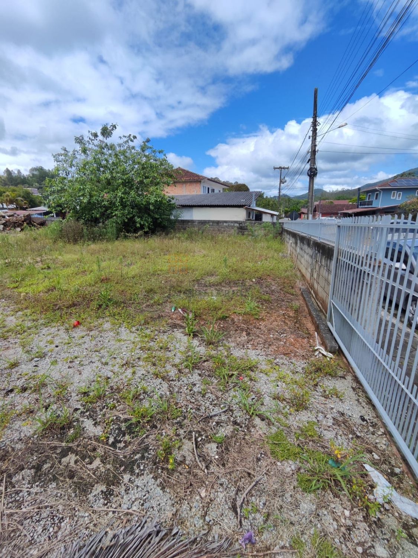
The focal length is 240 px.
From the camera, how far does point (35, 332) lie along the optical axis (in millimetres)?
2674

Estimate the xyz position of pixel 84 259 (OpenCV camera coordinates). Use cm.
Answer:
(-318, -51, 604)

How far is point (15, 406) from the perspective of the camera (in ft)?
5.46

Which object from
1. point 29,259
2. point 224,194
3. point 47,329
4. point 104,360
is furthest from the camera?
point 224,194

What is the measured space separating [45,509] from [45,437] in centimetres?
44

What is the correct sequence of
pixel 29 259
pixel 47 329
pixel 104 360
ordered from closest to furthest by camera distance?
pixel 104 360, pixel 47 329, pixel 29 259

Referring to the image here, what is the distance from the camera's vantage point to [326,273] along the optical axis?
3.09 m

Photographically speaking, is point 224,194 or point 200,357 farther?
point 224,194

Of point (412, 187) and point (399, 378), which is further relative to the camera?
point (412, 187)

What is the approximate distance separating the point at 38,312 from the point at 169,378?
7.61 feet

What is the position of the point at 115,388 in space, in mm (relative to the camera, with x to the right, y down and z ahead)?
(-724, 847, 1840)

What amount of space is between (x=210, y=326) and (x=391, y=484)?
1940 mm

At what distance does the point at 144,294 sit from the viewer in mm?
3822

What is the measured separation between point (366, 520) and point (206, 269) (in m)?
4.36

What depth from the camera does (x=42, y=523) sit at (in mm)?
1025

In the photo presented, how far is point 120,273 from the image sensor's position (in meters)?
4.78

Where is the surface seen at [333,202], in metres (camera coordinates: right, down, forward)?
(26.33, -16.20, 50.25)

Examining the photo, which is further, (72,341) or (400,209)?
(400,209)

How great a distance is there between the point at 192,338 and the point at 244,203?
15.4m

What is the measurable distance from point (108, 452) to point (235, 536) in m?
0.77

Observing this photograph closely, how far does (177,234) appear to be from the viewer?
10398 millimetres

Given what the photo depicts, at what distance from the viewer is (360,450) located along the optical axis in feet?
4.38

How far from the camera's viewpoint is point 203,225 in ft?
37.0
